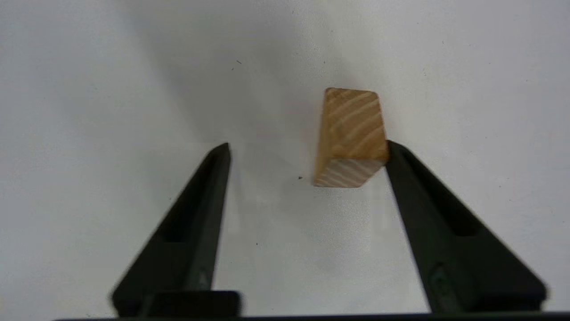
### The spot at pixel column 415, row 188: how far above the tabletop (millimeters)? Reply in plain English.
It's 53 mm up.

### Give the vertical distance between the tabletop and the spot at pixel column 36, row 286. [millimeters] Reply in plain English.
Its height is 0 mm.

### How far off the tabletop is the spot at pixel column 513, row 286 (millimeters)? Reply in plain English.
It's 87 mm up.

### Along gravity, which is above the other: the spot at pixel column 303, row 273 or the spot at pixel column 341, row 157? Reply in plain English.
The spot at pixel column 341, row 157 is higher.

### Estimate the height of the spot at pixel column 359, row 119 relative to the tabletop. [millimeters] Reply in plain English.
Its height is 23 mm.

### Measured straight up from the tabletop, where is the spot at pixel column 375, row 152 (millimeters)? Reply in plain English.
Its height is 34 mm.

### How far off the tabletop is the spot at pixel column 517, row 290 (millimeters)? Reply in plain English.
It's 88 mm up.

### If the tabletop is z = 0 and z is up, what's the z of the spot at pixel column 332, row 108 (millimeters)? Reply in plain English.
Its height is 16 mm.

